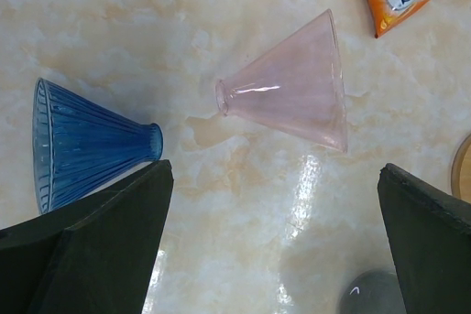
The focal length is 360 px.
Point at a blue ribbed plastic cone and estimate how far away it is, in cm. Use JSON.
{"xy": [85, 144], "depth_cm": 23.0}
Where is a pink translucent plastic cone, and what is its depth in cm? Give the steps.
Position in the image: (289, 92)
Edge pixels: (216, 96), (342, 80)
Apparent size = √((342 − 216)² + (96 − 80)²) = 127 px
Actual size ≈ 12.0 cm
Depth = focal length × actual size / apparent size = 360 × 12.0 / 127 = 34.0 cm
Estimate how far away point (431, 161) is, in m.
0.374
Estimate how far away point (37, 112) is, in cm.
27.2
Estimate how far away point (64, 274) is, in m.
0.076
